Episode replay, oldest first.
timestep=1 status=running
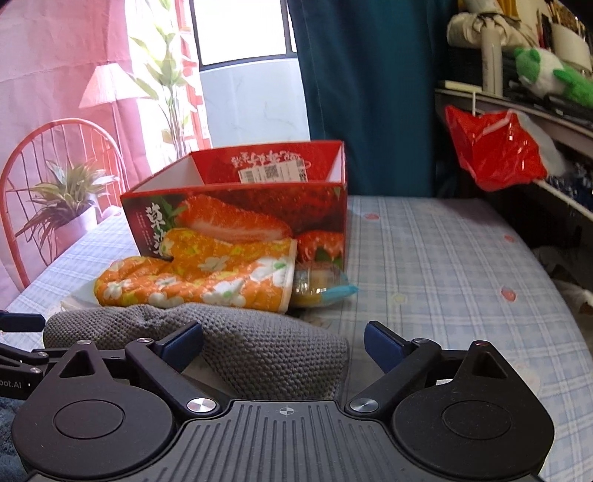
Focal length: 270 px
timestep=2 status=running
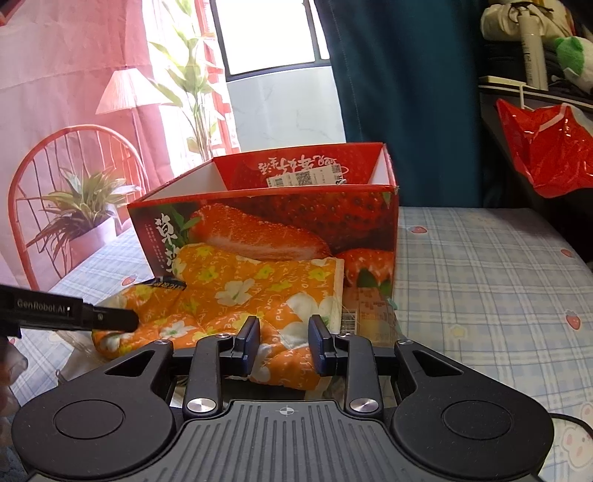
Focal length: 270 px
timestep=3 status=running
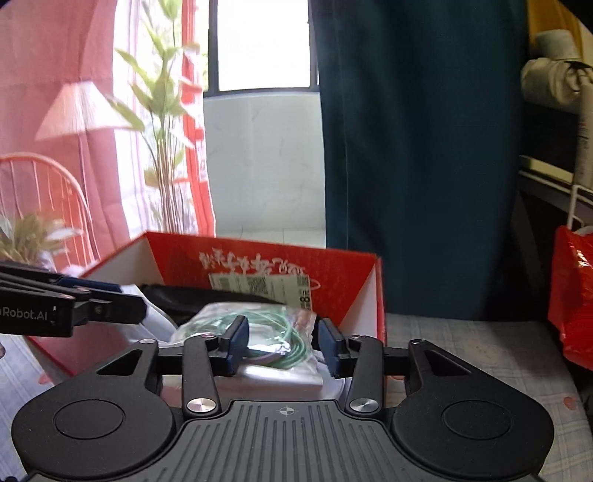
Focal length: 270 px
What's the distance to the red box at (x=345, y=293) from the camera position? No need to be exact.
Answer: 302 mm.
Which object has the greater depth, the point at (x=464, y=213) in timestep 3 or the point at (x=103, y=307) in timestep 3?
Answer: The point at (x=464, y=213) in timestep 3.
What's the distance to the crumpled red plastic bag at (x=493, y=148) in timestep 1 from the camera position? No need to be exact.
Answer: 295 mm.
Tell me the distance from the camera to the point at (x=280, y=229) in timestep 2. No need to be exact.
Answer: 253 mm.
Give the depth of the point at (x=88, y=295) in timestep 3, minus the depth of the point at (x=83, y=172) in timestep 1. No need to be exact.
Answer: -426 mm.
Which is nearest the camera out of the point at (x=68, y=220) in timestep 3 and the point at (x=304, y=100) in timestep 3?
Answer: The point at (x=68, y=220) in timestep 3.
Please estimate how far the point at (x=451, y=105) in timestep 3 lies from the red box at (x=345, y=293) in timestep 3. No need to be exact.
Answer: 264 mm.
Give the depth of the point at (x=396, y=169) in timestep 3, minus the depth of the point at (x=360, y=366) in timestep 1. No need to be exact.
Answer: 92 mm.
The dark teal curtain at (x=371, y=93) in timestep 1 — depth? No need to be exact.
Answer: 467 mm.
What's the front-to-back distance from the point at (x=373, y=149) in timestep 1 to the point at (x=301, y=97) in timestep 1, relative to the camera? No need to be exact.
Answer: 1309 mm.
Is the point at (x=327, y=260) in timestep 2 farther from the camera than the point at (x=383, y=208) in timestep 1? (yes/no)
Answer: No.
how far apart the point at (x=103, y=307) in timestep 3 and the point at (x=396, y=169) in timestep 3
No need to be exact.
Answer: 351 mm.
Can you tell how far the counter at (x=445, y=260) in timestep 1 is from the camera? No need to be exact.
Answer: 353 mm.
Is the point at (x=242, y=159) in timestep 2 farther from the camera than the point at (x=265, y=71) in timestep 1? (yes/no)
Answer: No.
